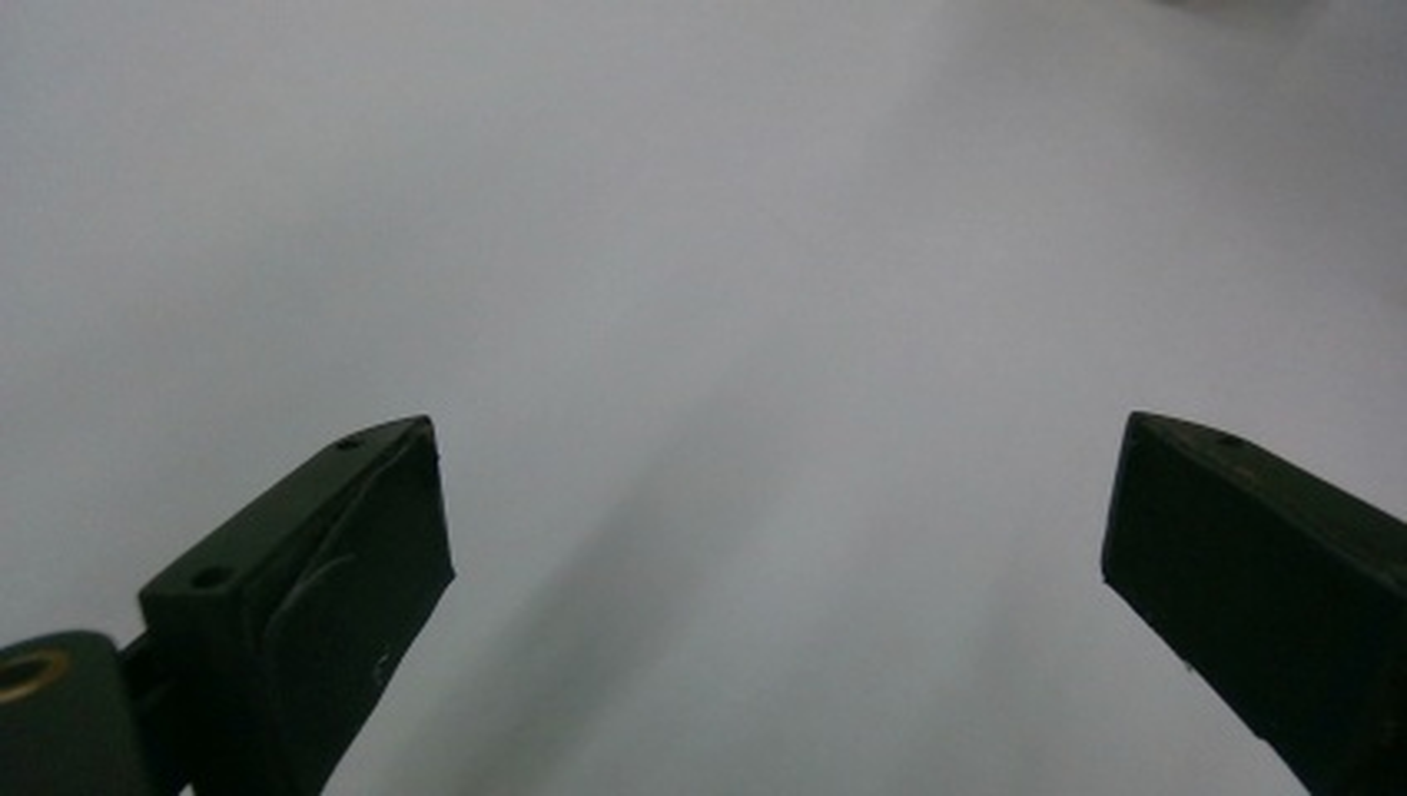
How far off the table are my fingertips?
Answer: I'd estimate 2.1 inches.
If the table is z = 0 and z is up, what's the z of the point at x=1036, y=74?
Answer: It's 0.0 inches up.
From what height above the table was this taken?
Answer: It's 6.1 inches up.
